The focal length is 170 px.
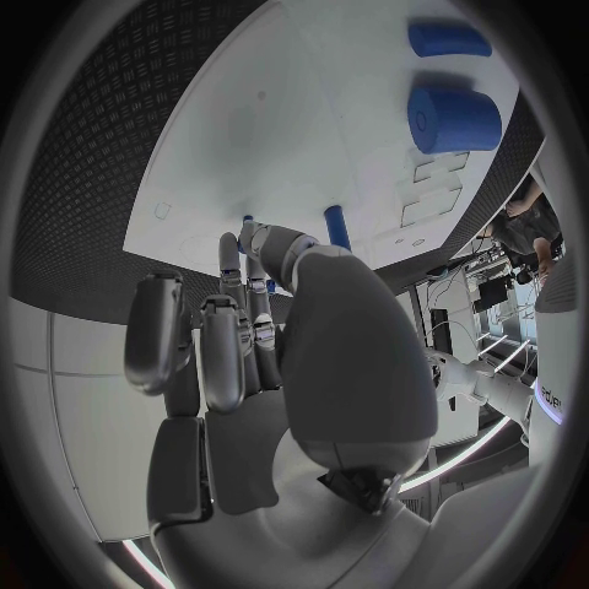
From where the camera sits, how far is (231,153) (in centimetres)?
8.5

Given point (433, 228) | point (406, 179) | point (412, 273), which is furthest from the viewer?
point (412, 273)

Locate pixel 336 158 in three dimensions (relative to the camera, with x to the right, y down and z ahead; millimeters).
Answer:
(32, -76, 100)

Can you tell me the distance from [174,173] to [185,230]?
0.199 feet

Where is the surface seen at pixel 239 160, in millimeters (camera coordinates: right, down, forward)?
(-34, -69, 91)

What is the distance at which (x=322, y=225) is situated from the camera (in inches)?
6.76

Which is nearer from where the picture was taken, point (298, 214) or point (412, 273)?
point (298, 214)

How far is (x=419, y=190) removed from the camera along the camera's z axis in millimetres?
115

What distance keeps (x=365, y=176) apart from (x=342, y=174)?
0.067 feet

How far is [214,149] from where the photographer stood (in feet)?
0.259

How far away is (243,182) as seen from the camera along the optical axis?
0.107 metres

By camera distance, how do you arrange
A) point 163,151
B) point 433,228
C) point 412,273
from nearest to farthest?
point 163,151
point 433,228
point 412,273

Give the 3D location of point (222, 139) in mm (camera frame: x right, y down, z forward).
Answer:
(-40, -71, 75)

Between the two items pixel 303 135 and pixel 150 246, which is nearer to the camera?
pixel 303 135

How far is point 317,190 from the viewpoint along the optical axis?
0.417 ft

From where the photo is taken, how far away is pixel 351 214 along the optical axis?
6.32 inches

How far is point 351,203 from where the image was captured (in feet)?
0.476

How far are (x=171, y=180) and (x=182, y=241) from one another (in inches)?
2.87

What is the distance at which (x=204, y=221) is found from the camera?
134mm

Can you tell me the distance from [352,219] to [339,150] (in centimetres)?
8.5

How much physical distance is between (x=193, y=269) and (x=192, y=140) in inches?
6.64

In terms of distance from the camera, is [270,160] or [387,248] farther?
[387,248]

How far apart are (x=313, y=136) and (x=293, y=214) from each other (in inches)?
2.70
